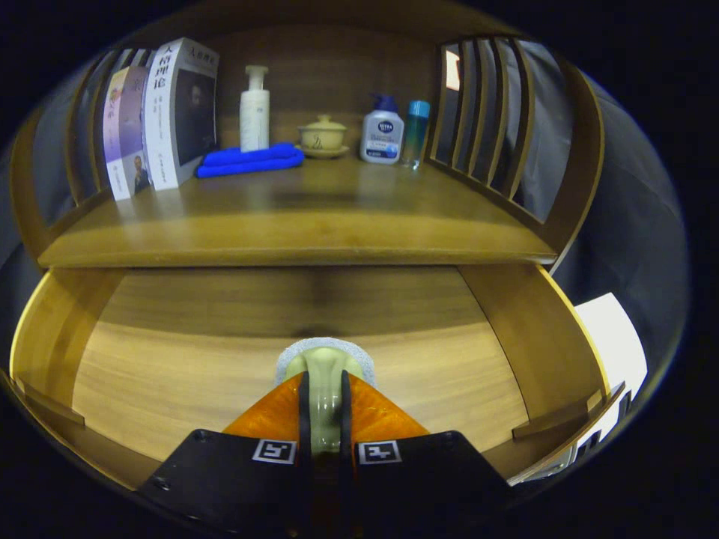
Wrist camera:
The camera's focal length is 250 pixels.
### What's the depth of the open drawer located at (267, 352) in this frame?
19.2 cm

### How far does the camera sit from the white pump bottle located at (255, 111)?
23.9 cm

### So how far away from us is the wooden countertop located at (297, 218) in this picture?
16.6 cm

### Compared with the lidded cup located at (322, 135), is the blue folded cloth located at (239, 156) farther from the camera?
Nope

